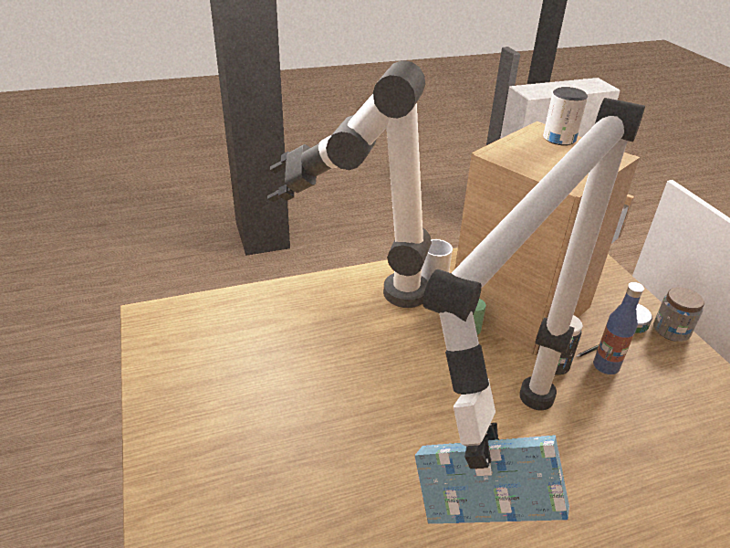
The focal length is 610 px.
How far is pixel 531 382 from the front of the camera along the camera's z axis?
4.213ft

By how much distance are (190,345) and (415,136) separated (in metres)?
0.705

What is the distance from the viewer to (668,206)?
75.57 inches

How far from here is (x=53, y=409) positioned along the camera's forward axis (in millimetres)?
2399

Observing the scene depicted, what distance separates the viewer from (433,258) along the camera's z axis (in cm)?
156.6

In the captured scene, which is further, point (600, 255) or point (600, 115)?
point (600, 255)

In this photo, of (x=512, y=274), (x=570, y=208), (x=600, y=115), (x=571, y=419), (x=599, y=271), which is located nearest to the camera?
(x=600, y=115)

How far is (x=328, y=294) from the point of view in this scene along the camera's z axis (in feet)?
5.195

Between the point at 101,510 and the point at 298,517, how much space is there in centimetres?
130.7

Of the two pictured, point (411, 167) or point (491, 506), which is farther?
point (411, 167)

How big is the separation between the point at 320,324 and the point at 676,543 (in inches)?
33.70

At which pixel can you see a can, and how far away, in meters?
[565,115], 1.311 meters

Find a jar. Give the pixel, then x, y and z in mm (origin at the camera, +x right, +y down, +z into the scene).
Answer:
(679, 314), at (741, 96, 1427)

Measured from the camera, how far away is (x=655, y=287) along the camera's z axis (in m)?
2.032

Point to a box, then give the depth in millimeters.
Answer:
(500, 493), 797 millimeters

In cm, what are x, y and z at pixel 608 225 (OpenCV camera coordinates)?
(55.1, -11.1, 137.2)

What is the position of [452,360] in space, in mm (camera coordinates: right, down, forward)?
(115, 114, 798)

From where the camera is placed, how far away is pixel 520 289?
136.8 cm

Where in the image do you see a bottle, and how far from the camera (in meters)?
(619, 332), 1.309 meters

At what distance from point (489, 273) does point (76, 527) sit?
1.846 m

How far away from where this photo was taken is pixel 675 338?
4.808 feet
